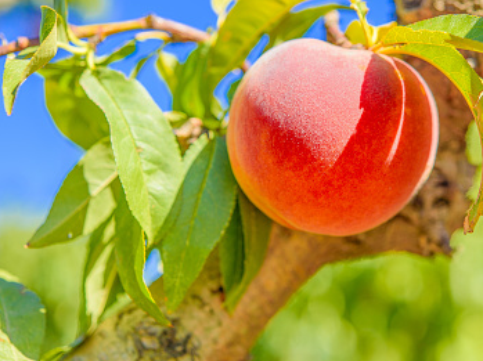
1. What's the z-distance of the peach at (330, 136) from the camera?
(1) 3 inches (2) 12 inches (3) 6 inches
2
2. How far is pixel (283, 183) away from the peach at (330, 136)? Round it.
1 inch.
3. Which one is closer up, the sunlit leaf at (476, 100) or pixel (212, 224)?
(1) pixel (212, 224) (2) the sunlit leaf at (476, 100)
2
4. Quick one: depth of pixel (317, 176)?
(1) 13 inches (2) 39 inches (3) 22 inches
1
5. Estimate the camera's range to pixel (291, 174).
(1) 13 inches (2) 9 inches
1
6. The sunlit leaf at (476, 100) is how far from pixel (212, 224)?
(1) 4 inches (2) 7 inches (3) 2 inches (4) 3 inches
1
